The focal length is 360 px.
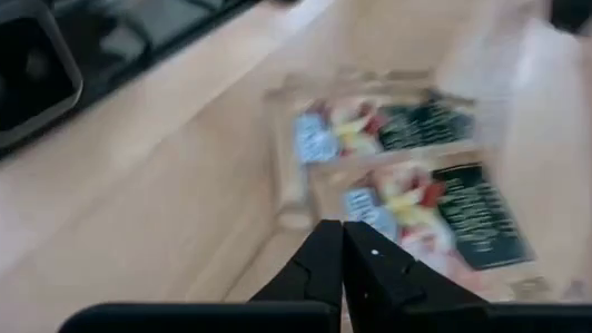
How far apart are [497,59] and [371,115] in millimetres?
135

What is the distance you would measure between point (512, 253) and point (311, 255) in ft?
0.324

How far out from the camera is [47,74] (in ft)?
0.495

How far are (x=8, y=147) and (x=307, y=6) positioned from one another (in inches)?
8.16

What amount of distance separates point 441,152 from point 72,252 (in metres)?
0.148

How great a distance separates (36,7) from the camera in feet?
0.456

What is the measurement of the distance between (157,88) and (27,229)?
3.55 inches

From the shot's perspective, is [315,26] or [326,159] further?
[315,26]

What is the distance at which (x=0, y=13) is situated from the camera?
5.14 inches

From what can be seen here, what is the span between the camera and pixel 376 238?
0.087 meters

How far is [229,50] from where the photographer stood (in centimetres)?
22.0

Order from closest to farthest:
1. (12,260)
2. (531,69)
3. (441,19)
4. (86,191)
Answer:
1. (12,260)
2. (86,191)
3. (531,69)
4. (441,19)

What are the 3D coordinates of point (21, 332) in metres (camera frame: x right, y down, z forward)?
(-0.081, 0.049, 0.108)

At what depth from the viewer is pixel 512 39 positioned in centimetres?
25.9

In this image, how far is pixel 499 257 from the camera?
13.3 centimetres

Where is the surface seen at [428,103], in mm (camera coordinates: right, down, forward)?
(65, -31, 174)

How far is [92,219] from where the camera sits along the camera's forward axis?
5.31 inches

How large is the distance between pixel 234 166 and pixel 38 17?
0.095 meters

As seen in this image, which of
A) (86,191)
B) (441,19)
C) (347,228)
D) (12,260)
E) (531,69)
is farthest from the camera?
(441,19)

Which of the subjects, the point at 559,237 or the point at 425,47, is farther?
the point at 425,47

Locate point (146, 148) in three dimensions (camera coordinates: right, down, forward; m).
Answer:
(-0.066, -0.008, 0.161)

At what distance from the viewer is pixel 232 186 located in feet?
0.493

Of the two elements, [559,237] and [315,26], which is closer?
[559,237]
